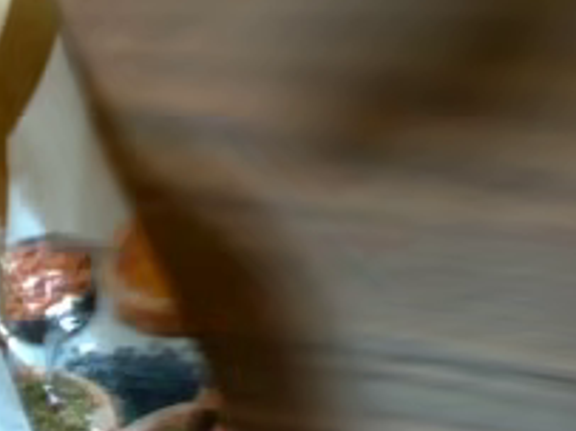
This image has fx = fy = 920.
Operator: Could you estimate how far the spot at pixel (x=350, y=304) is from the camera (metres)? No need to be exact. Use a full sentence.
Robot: The z-distance from the camera to the spot at pixel (x=350, y=304) is 0.14 metres.
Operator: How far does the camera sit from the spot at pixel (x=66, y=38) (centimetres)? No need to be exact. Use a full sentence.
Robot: In camera coordinates, the spot at pixel (x=66, y=38) has a depth of 13 centimetres.
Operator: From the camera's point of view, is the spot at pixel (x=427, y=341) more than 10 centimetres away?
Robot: Yep.
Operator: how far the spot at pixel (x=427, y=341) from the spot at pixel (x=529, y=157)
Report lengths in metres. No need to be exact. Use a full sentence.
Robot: The Euclidean distance from the spot at pixel (x=427, y=341) to the spot at pixel (x=529, y=157) measures 0.03 metres.
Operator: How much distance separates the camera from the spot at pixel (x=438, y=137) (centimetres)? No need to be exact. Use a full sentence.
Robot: Along the camera's viewing axis, the spot at pixel (x=438, y=137) is 12 centimetres out.
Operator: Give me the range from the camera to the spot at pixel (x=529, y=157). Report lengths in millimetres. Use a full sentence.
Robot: The spot at pixel (x=529, y=157) appears at a camera distance of 123 millimetres.
